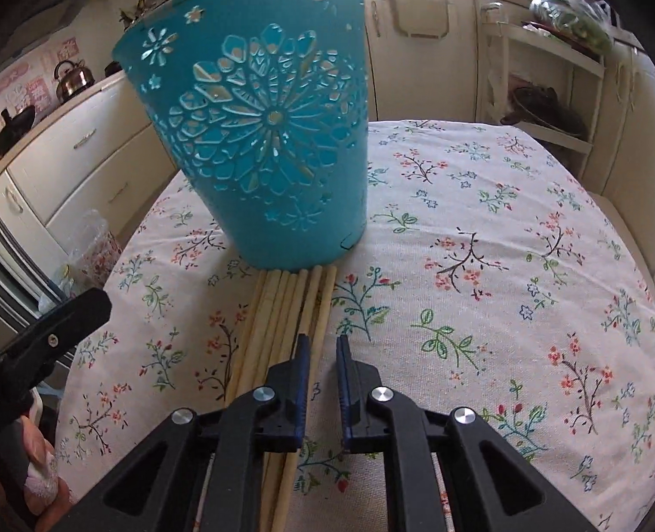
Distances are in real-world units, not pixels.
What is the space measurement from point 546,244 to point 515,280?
53 millimetres

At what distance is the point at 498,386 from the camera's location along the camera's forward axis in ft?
0.325

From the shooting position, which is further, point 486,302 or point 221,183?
point 486,302

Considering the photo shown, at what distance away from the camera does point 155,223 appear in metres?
0.237

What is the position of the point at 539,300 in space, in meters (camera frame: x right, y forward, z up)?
(0.129, 0.121, -0.019)

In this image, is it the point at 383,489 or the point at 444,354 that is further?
the point at 444,354

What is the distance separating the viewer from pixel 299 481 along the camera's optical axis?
8.8 centimetres

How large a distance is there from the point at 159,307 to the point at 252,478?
0.163 metres

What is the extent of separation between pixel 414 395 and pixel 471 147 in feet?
0.854

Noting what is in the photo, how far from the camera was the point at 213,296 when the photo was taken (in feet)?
0.539

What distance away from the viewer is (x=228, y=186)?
0.361 feet

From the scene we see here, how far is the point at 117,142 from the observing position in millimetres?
855

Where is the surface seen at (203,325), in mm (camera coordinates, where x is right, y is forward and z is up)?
(-78, 151, -37)

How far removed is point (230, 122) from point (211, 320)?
4.62 inches

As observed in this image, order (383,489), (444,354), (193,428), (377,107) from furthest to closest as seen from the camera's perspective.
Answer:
(377,107) → (444,354) → (383,489) → (193,428)

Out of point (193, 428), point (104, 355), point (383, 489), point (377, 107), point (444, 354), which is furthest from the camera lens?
point (377, 107)

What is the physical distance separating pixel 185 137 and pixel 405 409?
12.8cm

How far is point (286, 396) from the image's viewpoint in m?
0.078

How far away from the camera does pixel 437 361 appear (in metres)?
0.115

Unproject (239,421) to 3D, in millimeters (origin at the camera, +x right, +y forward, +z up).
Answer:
(-25, 63, -44)

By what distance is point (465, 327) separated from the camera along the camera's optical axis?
12.4cm

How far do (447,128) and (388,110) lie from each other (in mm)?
692

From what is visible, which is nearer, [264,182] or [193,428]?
[193,428]
